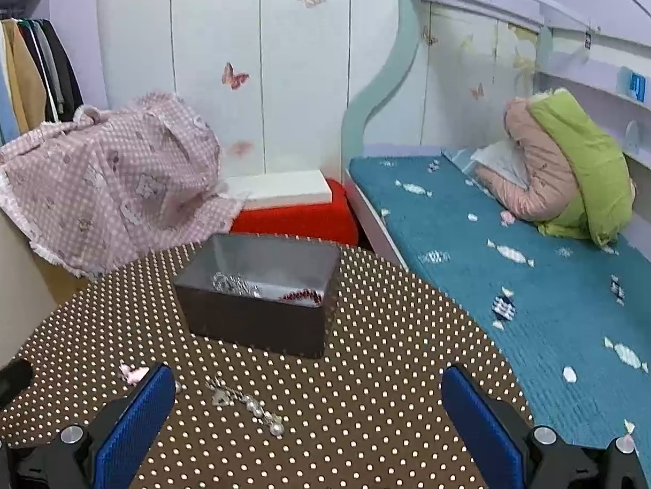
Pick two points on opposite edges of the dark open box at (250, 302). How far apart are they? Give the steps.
Real size ≈ 11.4 cm
Edge pixels: (244, 345), (262, 236)
Apparent size = sqrt((262 - 244)^2 + (345 - 236)^2) = 110 px
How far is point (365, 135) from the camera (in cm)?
149.0
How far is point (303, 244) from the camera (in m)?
0.332
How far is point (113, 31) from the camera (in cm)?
99.6
